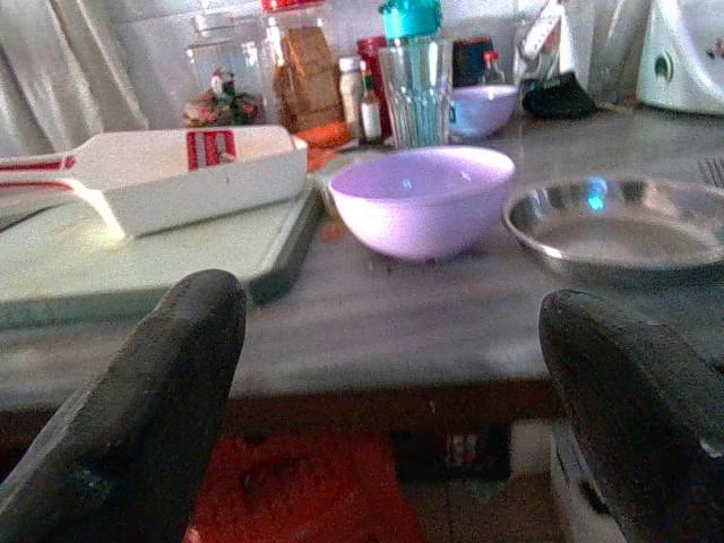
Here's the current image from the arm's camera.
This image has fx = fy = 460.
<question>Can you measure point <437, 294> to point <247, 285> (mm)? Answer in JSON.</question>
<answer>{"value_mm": 133}</answer>
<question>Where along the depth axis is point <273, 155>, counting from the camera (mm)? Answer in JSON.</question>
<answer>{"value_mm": 448}</answer>
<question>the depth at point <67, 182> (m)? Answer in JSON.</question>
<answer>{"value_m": 0.431}</answer>
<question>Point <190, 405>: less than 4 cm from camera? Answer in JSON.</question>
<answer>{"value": false}</answer>
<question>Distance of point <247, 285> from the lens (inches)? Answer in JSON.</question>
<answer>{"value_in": 12.9}</answer>
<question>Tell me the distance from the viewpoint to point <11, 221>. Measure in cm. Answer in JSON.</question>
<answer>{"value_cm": 54.6}</answer>
